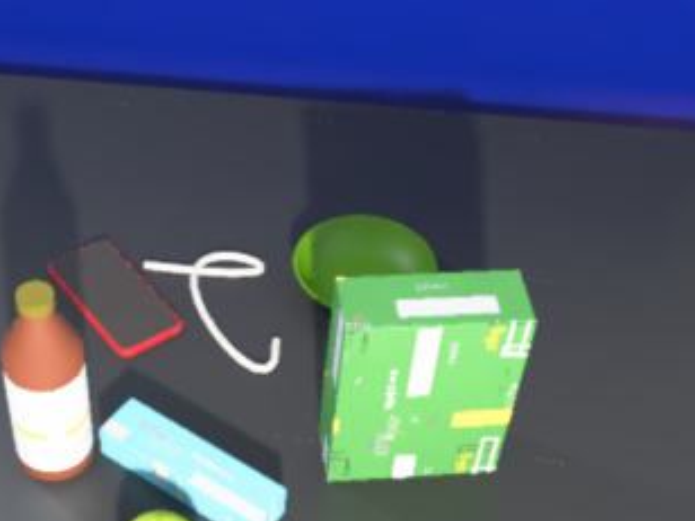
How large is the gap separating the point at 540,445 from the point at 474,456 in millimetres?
80

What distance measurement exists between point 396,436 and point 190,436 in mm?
181

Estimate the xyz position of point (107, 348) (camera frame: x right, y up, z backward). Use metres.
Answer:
(-0.233, -0.085, -1.241)

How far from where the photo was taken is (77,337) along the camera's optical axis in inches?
41.41

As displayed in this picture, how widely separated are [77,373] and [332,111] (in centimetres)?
58.9

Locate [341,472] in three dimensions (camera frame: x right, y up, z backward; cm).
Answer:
(-0.5, -18.9, -114.3)

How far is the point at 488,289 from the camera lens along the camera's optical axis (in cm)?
105.7

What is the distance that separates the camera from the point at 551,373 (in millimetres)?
1267

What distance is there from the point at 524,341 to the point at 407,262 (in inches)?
12.30

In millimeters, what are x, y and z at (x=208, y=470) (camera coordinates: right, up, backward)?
(-120, -181, -1104)

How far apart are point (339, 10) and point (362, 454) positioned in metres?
0.61

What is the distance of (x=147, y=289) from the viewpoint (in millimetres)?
1291

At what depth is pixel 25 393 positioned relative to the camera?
104.2 cm

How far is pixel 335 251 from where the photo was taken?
135.3 centimetres

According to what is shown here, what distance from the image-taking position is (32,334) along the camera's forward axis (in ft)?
3.33

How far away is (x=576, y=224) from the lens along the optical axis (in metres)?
1.43

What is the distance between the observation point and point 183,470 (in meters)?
1.10
